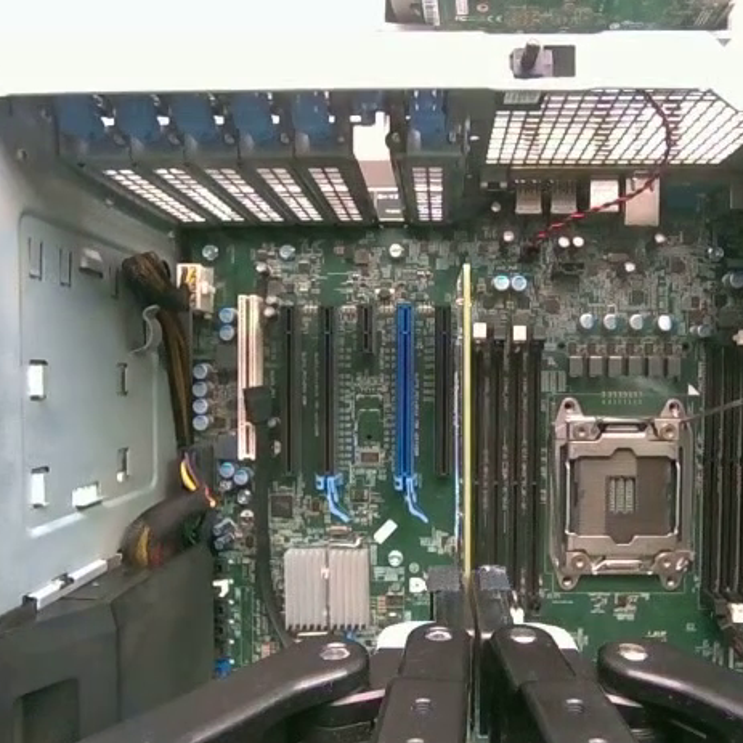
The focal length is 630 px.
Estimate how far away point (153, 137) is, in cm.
22.9
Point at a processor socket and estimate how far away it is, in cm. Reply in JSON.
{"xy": [620, 469], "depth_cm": 33.7}
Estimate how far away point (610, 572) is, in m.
0.337
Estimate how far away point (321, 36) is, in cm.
18.7
